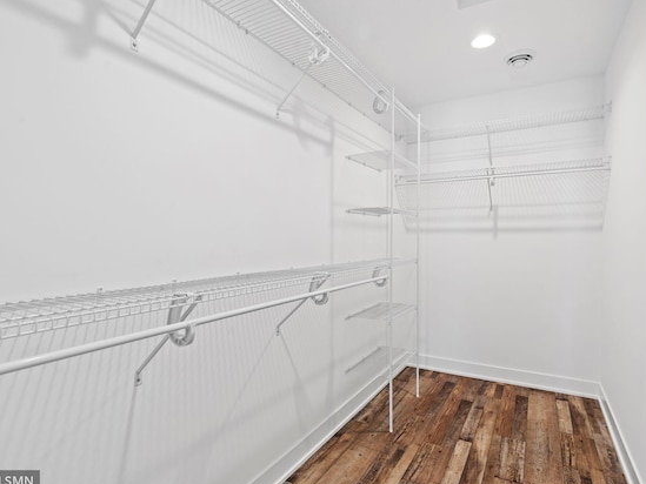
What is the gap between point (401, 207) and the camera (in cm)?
319

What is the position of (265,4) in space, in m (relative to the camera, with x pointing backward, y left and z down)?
(-1.33, 0.21, -0.89)

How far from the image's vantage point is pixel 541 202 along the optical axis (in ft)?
8.41

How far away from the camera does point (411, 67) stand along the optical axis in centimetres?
231

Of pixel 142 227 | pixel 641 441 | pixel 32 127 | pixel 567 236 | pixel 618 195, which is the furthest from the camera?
pixel 567 236

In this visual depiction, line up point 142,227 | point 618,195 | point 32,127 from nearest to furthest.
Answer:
point 32,127, point 142,227, point 618,195

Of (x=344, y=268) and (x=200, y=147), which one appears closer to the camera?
(x=200, y=147)

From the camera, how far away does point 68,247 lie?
95 cm

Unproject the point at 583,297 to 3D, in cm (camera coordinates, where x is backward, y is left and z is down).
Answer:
(-243, -185, 40)

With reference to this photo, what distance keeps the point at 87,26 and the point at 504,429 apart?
263cm

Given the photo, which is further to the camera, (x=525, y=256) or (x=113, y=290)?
(x=525, y=256)

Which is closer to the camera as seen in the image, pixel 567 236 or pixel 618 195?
pixel 618 195

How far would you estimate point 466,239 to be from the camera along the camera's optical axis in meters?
2.85

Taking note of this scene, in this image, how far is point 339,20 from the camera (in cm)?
179

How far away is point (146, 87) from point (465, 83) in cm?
226

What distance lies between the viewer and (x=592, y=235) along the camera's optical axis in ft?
7.86

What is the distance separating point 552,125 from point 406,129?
1.11 m

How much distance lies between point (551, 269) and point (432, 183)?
3.68 feet

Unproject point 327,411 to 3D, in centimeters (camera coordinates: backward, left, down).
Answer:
(-203, -3, 98)

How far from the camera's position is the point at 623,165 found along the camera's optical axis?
182 centimetres

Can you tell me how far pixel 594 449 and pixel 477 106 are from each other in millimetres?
2430

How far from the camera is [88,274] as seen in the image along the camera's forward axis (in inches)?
38.9

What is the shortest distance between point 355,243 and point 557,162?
161 cm
